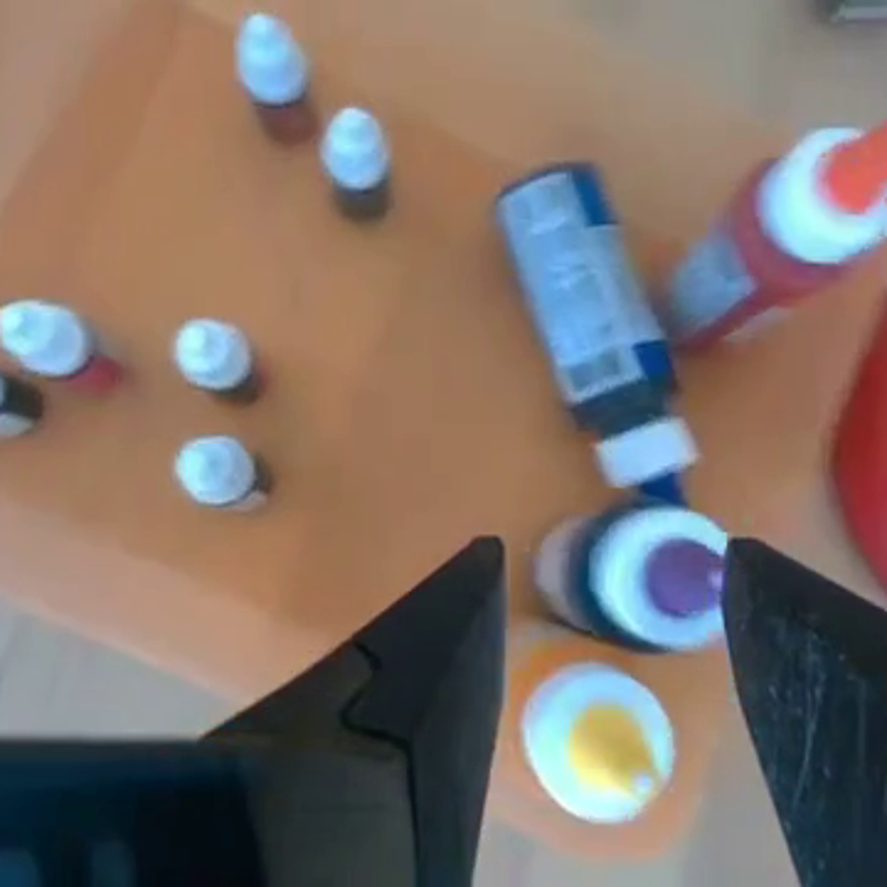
Which do the jaws come closer to, the bottle seen at [577, 277] or the tray seen at [114, 528]?
1) the bottle 2) the tray
1) the bottle
